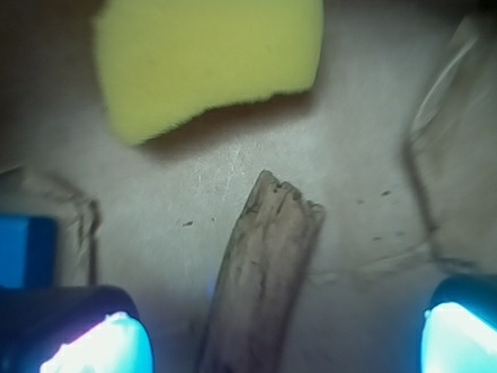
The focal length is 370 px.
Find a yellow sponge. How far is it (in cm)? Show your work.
Location: (188, 45)
Opposite edges: (94, 44), (314, 79)
Size in the image = sqrt((314 - 94)^2 + (79 - 44)^2) = 223 px
Physical size ≈ 5.3 cm
Distance = focal length * physical size / size in the image = 370 * 5.3 / 223 = 8.8 cm
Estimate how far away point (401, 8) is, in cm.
11.8
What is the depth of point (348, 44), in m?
0.12
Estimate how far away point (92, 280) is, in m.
0.11
